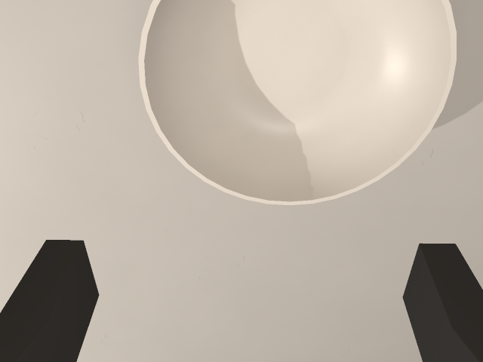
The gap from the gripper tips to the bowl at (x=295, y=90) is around 195 millimeters.
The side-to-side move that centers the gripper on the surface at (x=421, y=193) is 125 millimeters to the right.
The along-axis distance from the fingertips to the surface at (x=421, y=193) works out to 194 millimeters.
